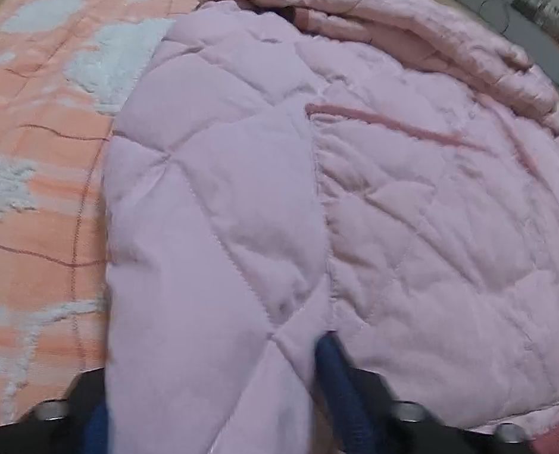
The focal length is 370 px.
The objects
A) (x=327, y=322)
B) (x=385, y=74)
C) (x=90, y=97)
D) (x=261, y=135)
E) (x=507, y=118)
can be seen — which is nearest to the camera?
(x=327, y=322)

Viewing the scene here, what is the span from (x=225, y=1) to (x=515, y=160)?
28.4cm

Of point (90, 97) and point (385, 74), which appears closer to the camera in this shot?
point (90, 97)

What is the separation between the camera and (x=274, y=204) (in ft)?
0.43

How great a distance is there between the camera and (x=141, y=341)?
8.7cm

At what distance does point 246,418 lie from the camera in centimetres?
8.7

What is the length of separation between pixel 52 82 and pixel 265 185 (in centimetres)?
17.5

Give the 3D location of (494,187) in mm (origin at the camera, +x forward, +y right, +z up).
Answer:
(187, 126, 24)

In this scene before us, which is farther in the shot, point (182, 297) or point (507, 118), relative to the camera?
point (507, 118)

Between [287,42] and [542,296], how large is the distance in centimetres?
24.0

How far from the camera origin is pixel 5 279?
111mm

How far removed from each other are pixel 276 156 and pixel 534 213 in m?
0.18

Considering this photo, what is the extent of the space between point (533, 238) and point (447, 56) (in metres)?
0.23

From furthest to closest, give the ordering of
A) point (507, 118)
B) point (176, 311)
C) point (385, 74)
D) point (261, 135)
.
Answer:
point (507, 118), point (385, 74), point (261, 135), point (176, 311)

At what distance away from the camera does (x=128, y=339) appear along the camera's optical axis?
8.7 centimetres

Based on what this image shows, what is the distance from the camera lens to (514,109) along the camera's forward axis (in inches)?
14.24

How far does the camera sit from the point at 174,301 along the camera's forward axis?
3.77 inches

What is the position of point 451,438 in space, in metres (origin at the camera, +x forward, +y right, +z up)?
(0.067, 0.041, -0.046)

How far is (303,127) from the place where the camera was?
174 mm

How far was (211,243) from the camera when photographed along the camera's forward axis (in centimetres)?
11.3

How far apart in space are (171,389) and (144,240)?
4.5cm

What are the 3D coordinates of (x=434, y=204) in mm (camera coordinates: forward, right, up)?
(161, 73, 11)

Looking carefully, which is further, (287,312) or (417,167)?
(417,167)
